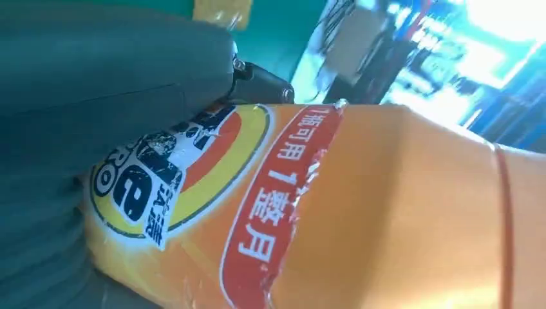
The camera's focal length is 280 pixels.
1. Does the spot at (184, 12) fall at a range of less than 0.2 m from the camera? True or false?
False
